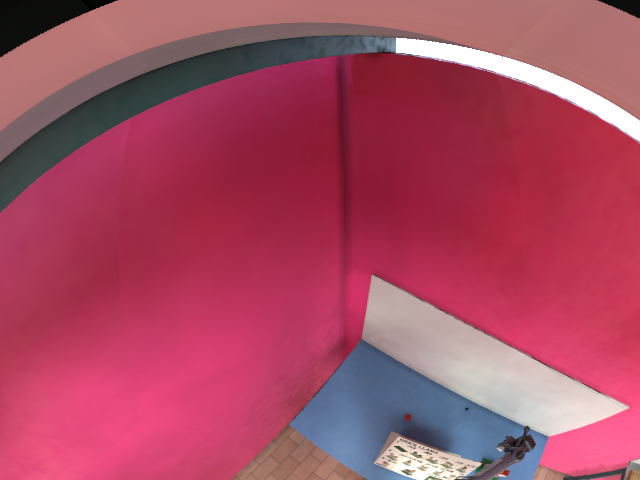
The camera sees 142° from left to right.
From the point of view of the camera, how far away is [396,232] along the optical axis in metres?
0.779

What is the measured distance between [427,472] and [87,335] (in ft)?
4.435

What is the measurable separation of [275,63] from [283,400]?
4.994 feet

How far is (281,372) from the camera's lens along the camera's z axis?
105.6 centimetres

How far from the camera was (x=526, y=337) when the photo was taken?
62.3 cm

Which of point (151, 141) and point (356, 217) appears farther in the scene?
point (356, 217)

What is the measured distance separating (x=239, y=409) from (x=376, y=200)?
3.231 ft

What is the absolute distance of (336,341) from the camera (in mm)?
1538

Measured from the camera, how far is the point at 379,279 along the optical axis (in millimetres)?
964

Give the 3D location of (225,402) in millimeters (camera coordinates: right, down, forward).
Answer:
(-348, 599, 774)

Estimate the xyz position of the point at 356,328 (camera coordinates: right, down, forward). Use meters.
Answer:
(0.207, 0.503, 1.394)

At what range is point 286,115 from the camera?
1.635 ft

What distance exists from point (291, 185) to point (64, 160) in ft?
1.592

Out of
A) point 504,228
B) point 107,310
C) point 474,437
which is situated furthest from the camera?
point 474,437

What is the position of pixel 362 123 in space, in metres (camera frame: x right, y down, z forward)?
(0.111, -0.305, 0.621)

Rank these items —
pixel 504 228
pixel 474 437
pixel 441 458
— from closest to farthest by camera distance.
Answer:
pixel 504 228
pixel 441 458
pixel 474 437

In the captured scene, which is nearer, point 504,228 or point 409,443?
point 504,228

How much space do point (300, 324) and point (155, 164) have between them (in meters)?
0.822

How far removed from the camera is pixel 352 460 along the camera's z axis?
0.919 meters

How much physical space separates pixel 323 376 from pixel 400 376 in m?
0.699

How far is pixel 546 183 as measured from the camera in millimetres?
387

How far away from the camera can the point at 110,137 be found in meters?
0.251
